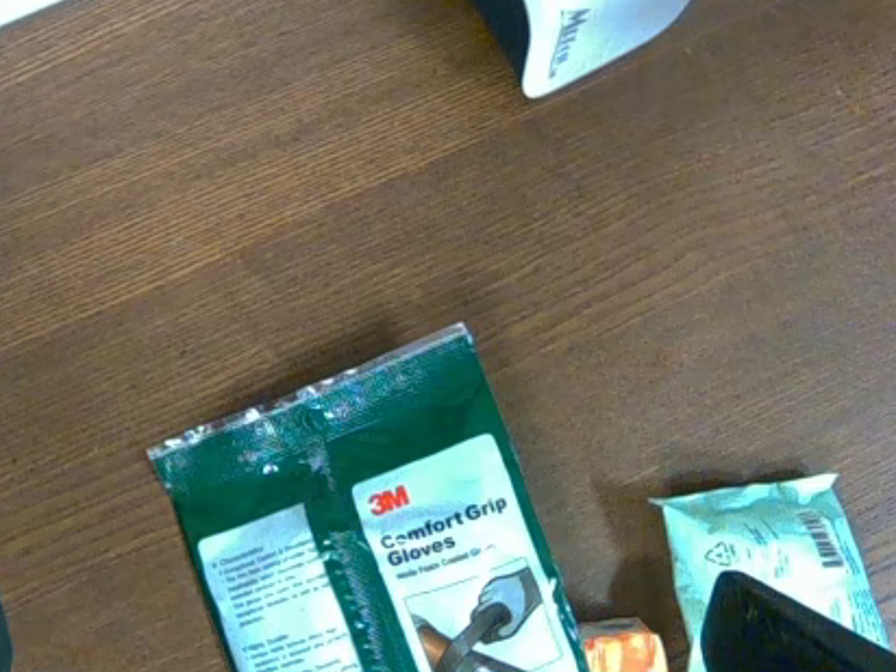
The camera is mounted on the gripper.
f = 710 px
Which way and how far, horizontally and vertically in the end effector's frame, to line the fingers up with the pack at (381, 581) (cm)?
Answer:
right: 0.8cm and down: 12.2cm
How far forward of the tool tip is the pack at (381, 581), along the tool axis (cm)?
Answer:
13.7cm
